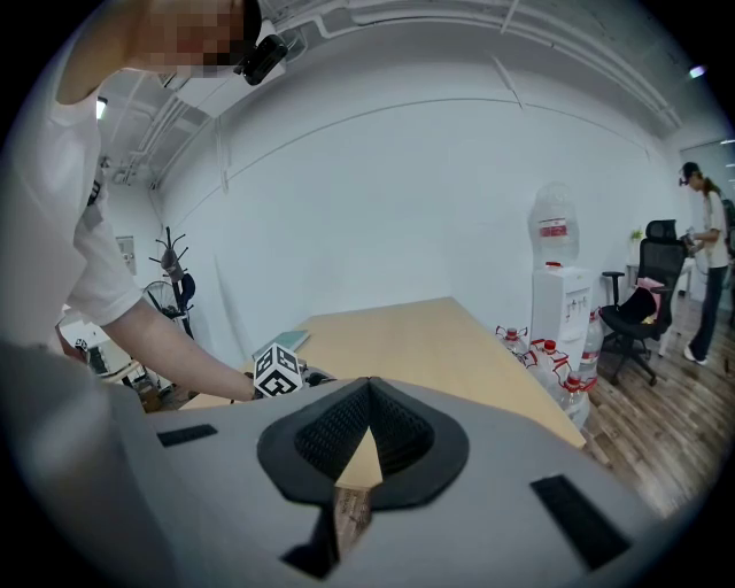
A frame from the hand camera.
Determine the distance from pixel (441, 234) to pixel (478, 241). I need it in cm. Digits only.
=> 24.5
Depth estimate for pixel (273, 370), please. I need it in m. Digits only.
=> 0.259
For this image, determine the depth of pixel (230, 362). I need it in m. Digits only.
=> 1.729
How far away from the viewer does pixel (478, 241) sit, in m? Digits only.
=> 0.971
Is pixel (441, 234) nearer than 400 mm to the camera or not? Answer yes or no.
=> no
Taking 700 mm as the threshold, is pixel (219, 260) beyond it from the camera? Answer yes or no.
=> yes
